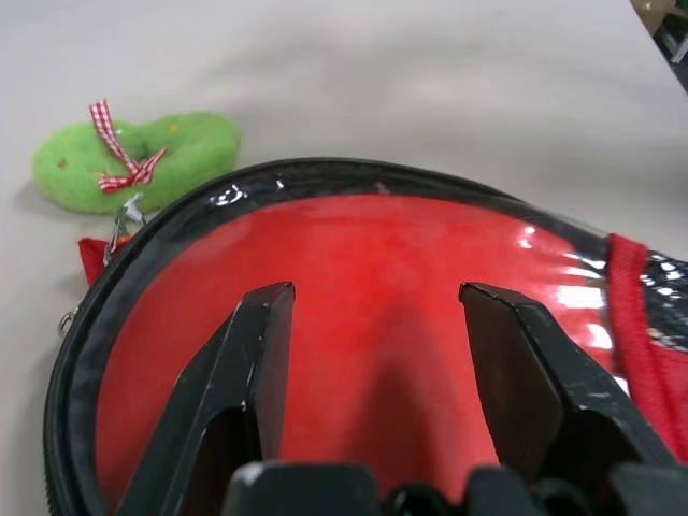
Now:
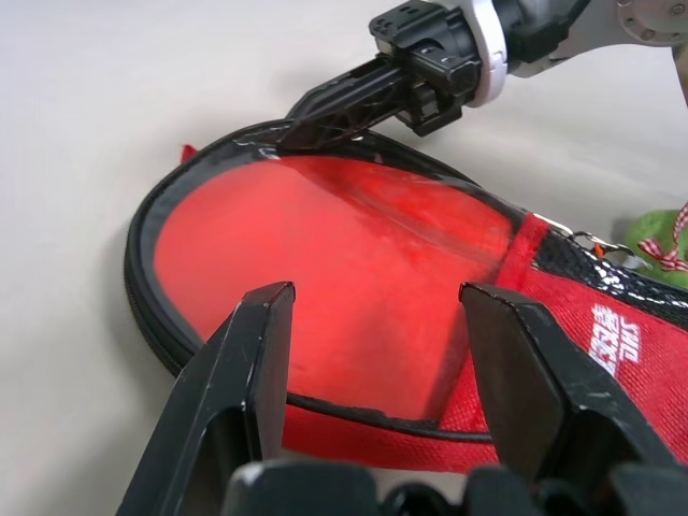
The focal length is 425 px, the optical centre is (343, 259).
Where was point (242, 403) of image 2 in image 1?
on the gripper
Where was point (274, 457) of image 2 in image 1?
on the gripper
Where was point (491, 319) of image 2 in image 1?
on the gripper
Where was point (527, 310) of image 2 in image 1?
on the gripper
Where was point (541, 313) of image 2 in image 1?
on the gripper
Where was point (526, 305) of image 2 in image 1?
on the gripper
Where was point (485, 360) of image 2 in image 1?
on the gripper
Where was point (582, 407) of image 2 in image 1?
on the gripper
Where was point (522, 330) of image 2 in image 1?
on the gripper
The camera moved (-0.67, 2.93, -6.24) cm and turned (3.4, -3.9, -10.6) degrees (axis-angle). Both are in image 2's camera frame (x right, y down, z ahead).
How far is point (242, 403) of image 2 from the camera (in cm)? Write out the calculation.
Same point in image 1: it moves with the camera, so can't triangulate
Depth ≈ 6.1 cm
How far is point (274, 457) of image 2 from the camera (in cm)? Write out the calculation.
Same point in image 1: it moves with the camera, so can't triangulate
Depth ≈ 7.0 cm
